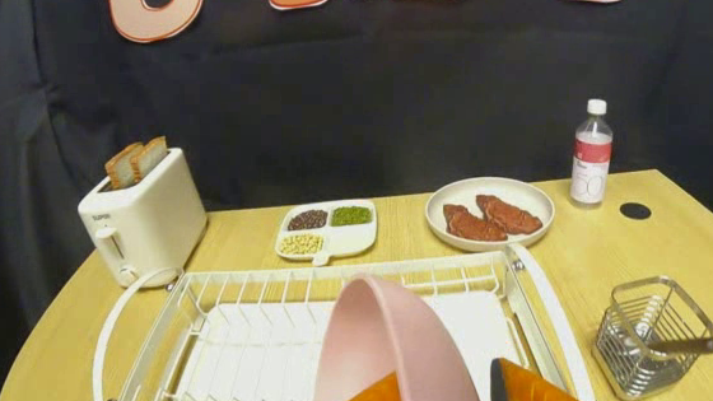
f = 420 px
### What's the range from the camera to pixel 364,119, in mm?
About 738 mm

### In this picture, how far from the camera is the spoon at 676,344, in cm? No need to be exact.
About 24 cm

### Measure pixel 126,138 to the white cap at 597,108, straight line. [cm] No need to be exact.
About 93 cm

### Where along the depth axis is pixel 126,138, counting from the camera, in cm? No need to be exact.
About 83 cm

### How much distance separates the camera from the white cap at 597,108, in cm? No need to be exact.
About 52 cm

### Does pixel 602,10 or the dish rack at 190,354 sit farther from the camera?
Pixel 602,10

